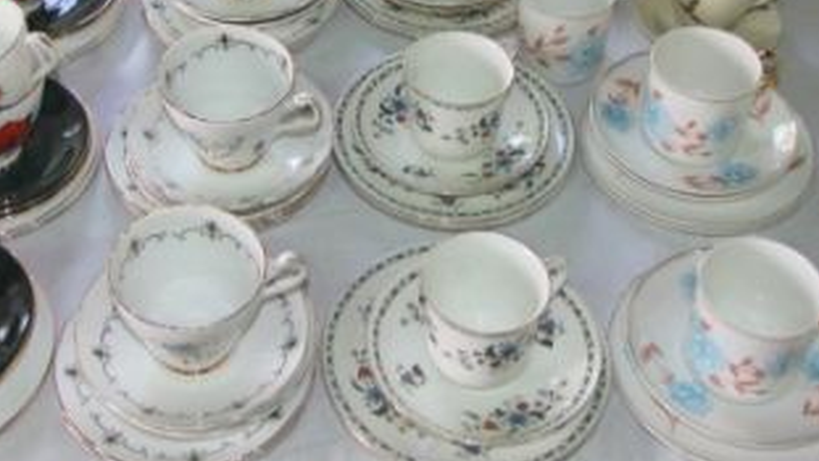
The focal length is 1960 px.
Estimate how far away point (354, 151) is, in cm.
124.8
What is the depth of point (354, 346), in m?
1.140
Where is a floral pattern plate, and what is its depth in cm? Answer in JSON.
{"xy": [404, 430], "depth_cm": 109.9}
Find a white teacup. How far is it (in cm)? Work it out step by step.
Location: (196, 283)
Edges: (109, 291), (306, 272)
Size in the image = √((306 − 109)² + (291 − 272)²) = 198 px
Physical size ≈ 11.5 cm
Depth = focal length × physical size / size in the image = 1960 × 11.5 / 198 = 113.8 cm
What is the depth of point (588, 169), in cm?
125.0
